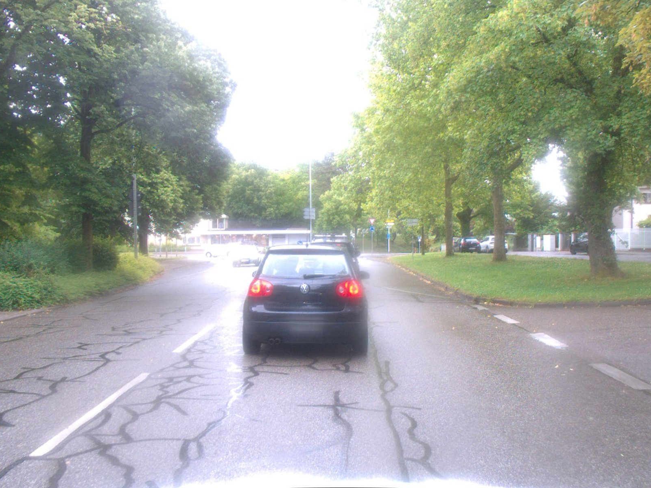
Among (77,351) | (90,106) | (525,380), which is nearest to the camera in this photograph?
(525,380)

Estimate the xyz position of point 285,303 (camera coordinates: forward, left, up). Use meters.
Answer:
(8.45, 0.52, -0.74)

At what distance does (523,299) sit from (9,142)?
15.6m

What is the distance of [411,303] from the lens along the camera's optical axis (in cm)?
1667

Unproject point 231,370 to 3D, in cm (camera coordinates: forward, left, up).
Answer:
(803, 114, -146)

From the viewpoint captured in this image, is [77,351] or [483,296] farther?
[483,296]

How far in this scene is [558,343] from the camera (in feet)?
33.0

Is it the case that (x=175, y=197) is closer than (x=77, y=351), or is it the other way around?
(x=77, y=351)

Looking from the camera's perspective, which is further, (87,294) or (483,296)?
(87,294)

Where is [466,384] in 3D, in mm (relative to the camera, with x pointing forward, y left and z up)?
(7127, -1535, -1464)

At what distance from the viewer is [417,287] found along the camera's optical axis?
2309 cm

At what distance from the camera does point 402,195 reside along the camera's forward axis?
161ft

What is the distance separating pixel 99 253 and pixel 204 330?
53.2 ft

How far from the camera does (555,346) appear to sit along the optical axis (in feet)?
32.1

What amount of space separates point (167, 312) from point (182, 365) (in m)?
6.86

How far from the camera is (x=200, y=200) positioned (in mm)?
53288

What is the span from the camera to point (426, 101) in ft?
91.3

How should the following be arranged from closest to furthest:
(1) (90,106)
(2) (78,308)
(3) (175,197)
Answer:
(2) (78,308) < (1) (90,106) < (3) (175,197)

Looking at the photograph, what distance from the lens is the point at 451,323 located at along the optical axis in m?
12.7

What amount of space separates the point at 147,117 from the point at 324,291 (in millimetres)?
20438

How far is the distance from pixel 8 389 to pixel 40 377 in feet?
2.06

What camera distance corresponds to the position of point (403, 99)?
3060 centimetres

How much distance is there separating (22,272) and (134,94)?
731 cm
